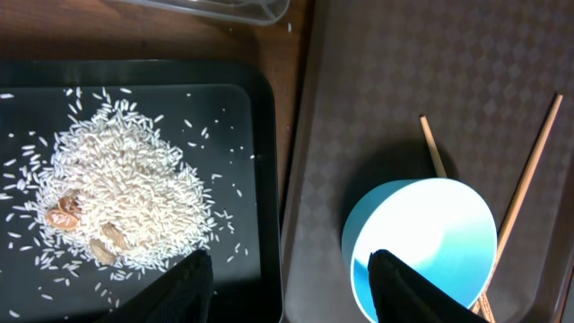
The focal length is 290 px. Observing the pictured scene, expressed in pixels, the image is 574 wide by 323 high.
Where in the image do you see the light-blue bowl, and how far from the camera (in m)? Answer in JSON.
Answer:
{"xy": [421, 238], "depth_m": 0.256}

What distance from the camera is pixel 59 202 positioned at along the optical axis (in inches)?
7.32

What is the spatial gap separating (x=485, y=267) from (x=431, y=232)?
0.151 feet

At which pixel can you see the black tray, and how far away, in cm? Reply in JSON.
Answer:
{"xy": [239, 117], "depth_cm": 20.8}

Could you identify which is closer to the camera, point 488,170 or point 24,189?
point 24,189

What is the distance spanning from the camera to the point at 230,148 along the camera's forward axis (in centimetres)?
21.0

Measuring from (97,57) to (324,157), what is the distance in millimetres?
169

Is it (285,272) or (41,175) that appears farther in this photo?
(285,272)

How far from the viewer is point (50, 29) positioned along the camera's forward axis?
177mm

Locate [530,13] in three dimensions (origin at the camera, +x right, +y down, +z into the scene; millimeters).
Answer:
(211, -130, 252)

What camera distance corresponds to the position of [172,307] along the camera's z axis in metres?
0.065

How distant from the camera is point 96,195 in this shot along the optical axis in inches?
7.22

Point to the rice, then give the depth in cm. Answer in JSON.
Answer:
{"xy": [126, 194], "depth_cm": 18.6}

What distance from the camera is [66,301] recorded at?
200mm

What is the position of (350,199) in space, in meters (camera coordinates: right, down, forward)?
(0.050, 0.030, 0.238)

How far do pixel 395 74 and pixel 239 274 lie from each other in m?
0.200

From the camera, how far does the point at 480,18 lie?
24.2cm

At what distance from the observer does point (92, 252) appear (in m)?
0.198

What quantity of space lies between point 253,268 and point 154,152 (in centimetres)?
11.4

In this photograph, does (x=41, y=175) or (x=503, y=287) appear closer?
(x=41, y=175)
